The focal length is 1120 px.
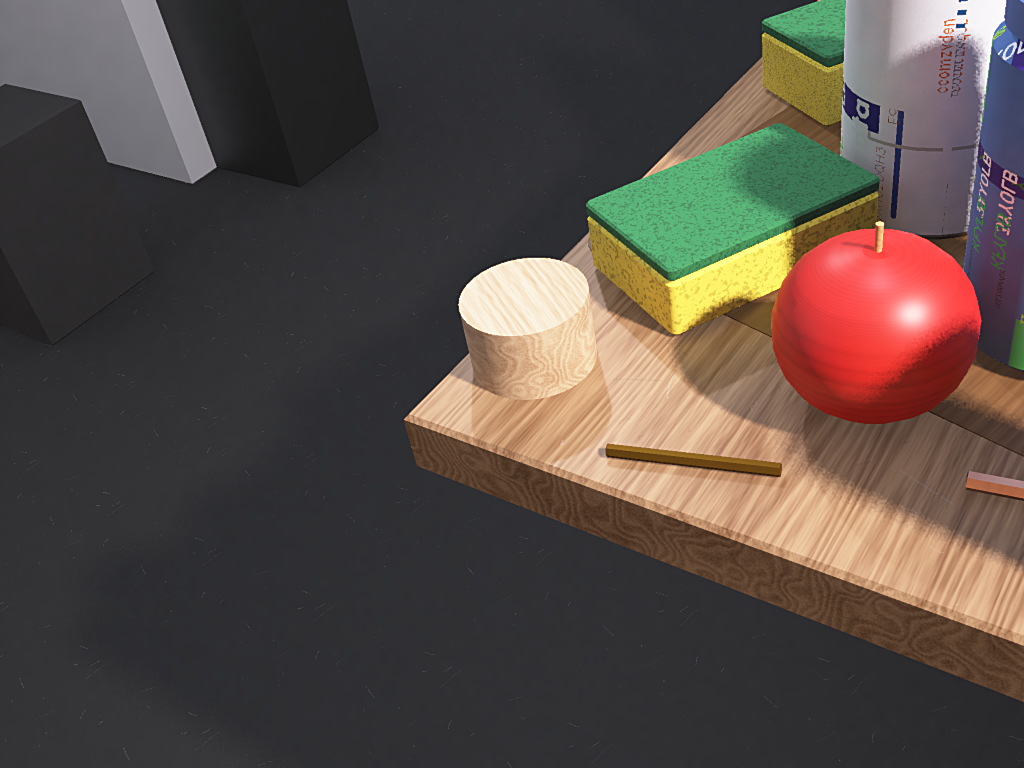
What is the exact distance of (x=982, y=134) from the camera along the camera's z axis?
0.366m

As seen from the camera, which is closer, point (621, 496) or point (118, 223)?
point (621, 496)

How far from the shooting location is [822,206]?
440 millimetres

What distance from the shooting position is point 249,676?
3.789ft

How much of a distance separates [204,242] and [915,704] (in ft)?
4.336

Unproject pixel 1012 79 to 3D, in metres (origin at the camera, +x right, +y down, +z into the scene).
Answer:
(0.151, -0.092, 0.338)

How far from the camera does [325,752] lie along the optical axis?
1.072 meters

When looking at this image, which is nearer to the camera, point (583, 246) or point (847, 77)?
point (847, 77)

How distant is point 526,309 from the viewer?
0.421 metres

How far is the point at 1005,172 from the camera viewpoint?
0.355 m

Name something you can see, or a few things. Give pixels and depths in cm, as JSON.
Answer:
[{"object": "sponge", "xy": [726, 223], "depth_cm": 44.0}]

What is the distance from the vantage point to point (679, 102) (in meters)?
1.968

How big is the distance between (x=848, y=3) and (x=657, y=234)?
0.380 feet

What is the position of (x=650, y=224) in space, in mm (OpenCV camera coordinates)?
(56, -64, 448)

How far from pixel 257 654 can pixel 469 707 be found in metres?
0.246

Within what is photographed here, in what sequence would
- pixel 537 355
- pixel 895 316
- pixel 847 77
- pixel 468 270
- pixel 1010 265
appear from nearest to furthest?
pixel 895 316 → pixel 1010 265 → pixel 537 355 → pixel 847 77 → pixel 468 270

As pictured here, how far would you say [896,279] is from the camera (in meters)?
0.352

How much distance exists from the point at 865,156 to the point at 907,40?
0.055 m
